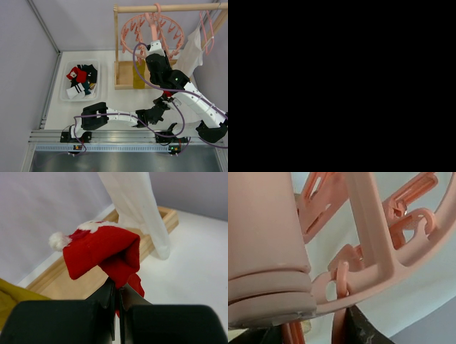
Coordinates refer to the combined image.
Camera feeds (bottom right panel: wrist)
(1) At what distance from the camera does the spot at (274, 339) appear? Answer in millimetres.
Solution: Maybe 99 millimetres.
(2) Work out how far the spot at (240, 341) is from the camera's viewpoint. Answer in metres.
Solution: The spot at (240, 341) sits about 0.096 metres away.
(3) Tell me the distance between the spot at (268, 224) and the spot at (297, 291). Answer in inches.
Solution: approx 0.9 inches
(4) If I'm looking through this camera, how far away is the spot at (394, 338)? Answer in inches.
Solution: 25.9 inches or so.
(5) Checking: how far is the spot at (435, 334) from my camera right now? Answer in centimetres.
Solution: Close to 58.8 centimetres.
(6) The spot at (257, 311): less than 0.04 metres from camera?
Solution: No.
